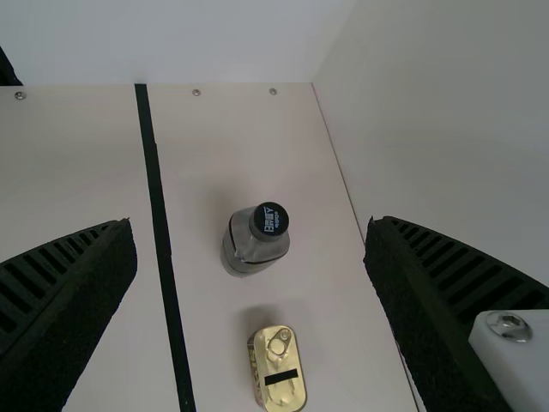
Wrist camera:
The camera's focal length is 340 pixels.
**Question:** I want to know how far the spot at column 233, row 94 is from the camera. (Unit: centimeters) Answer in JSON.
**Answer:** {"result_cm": 59.7}

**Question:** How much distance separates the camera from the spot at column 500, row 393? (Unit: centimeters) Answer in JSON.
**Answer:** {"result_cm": 5.5}

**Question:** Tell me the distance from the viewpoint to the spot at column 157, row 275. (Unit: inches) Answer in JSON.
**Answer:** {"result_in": 17.8}

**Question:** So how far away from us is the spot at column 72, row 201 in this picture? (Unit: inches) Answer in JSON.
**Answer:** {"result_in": 18.0}

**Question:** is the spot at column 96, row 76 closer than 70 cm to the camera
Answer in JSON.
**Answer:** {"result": true}

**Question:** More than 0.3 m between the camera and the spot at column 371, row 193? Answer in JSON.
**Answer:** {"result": true}

